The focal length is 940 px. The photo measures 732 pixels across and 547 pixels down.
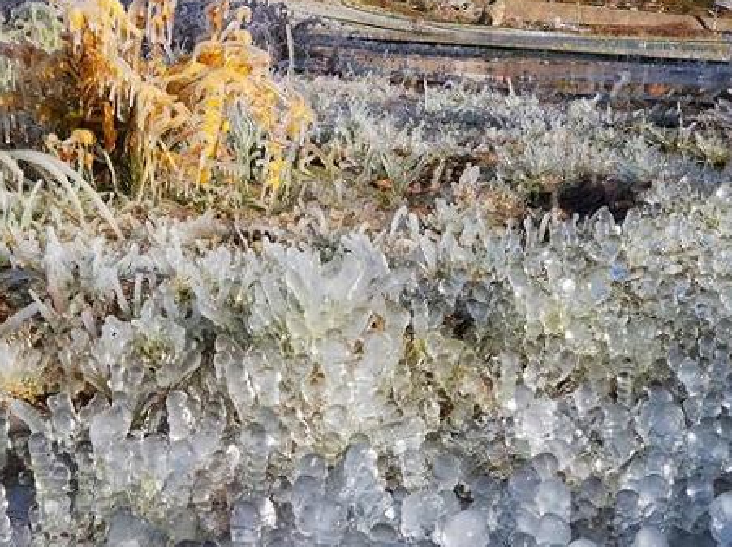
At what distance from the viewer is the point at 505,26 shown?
94.0 ft

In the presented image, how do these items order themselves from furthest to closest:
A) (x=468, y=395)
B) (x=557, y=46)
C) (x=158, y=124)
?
(x=557, y=46)
(x=158, y=124)
(x=468, y=395)

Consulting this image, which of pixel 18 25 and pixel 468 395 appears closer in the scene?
pixel 468 395

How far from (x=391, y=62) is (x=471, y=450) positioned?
765 centimetres

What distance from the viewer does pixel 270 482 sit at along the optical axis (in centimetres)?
133

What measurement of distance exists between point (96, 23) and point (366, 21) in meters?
15.8

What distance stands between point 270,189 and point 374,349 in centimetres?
177

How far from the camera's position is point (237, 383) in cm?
147

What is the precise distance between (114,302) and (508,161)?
2.28 meters

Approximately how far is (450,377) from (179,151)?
1.59 meters

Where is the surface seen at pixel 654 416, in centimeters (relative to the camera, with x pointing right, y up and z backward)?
(39, -19, -135)

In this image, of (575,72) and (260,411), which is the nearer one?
(260,411)

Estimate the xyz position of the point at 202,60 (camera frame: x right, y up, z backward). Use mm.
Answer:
(-558, 724, -3136)

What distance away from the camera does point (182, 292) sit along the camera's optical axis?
6.85 feet

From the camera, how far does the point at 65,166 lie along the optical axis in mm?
2567

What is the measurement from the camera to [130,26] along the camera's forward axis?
290cm

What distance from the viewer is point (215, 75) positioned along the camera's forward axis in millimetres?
2988

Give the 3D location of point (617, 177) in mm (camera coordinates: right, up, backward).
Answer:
(1012, 393, -3932)

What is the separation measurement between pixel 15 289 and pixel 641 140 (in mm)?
3389

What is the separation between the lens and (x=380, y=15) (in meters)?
23.0

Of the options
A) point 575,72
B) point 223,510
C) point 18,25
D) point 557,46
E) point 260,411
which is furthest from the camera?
point 557,46

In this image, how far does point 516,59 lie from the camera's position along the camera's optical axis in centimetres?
1067

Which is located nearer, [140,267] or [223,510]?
[223,510]
